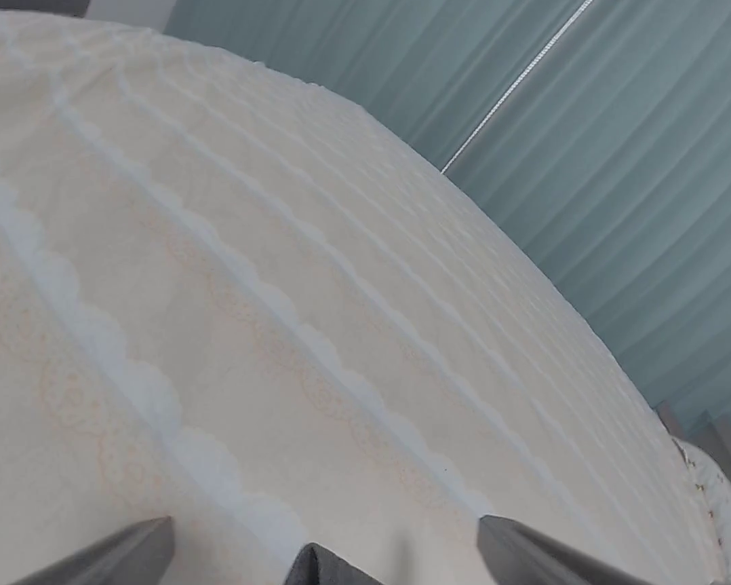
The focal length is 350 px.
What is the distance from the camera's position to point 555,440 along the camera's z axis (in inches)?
10.62

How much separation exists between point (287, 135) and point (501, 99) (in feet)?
3.664

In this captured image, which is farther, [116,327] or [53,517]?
[116,327]

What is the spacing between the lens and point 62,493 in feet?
0.195

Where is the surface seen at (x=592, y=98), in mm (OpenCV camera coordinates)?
(785, -689, 1065)

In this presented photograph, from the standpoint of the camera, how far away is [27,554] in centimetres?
4.4

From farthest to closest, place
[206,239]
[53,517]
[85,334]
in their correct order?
[206,239] > [85,334] > [53,517]

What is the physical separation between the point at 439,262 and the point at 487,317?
75mm

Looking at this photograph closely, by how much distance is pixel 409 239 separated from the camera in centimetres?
36.5

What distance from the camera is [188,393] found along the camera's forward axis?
104mm

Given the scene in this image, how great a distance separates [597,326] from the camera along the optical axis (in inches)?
50.07

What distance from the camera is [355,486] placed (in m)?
0.120

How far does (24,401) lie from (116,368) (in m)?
0.031

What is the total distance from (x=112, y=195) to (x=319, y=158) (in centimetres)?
26.3

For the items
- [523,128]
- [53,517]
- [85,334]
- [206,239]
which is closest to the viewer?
[53,517]

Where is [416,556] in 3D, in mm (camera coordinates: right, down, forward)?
(22, 100, 113)

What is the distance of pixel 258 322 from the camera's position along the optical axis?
0.489ft

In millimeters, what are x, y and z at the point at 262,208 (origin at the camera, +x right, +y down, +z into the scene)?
(-65, -56, 224)

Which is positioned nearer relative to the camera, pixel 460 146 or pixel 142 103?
pixel 142 103

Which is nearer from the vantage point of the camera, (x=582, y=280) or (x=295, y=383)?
(x=295, y=383)

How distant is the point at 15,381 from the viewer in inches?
2.71

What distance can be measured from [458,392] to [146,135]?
0.874ft

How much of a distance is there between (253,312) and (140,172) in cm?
11.0
